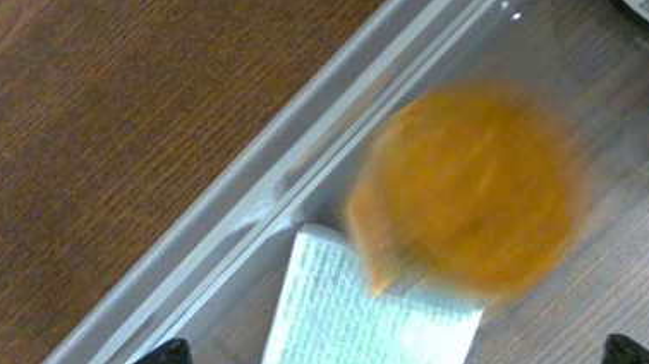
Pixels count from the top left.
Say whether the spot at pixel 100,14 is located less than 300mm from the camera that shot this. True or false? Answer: True.
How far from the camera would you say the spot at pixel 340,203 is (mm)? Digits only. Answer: 174
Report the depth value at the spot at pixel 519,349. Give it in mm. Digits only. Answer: 169
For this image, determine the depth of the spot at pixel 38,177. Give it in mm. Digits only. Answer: 188
